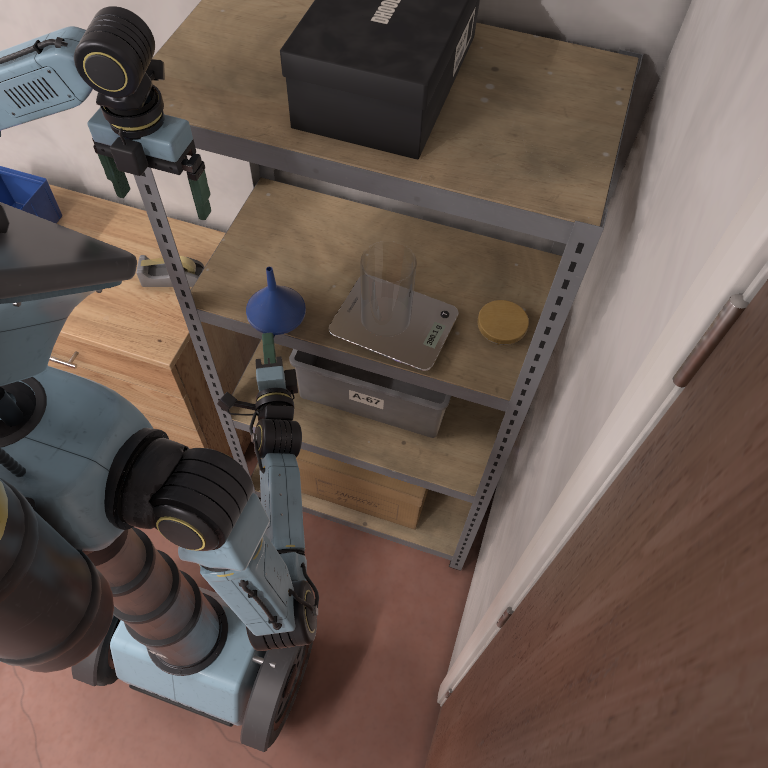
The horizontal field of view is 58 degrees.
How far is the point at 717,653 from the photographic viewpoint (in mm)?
312

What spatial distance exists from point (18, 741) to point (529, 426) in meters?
1.62

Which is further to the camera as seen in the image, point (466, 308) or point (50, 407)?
point (466, 308)

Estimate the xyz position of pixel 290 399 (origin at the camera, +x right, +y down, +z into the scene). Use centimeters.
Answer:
(-16.6, 2.7, 123.8)

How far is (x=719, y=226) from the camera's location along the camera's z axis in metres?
0.50

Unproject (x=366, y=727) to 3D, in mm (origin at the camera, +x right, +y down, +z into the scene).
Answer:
(-49, 956, 1942)

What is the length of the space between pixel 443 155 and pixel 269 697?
1.31 m

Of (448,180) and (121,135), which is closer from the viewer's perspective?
(121,135)

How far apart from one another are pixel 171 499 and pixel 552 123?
740mm

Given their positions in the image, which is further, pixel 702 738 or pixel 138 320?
pixel 138 320

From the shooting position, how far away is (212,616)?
1621 mm

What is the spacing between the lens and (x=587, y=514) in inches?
27.84

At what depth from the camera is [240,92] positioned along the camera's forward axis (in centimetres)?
103.3

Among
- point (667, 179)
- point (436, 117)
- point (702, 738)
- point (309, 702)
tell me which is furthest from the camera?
point (309, 702)

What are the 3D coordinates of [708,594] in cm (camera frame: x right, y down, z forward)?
(15.9, 10.3, 34.2)

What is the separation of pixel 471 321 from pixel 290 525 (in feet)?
1.82

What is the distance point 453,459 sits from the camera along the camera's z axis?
175.7 cm

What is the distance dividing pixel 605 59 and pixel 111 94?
0.76 meters

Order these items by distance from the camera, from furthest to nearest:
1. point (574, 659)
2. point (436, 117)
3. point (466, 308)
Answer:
1. point (466, 308)
2. point (436, 117)
3. point (574, 659)

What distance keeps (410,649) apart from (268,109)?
1.59 metres

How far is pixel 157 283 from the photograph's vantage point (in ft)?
5.59

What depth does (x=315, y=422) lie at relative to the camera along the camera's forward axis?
1801 mm

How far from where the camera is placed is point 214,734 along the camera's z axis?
6.305 feet
